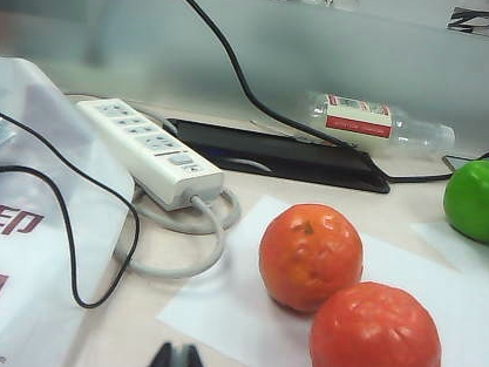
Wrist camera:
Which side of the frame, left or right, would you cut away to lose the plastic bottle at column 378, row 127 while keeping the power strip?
right

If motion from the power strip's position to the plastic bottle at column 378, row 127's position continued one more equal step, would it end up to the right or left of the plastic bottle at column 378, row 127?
right

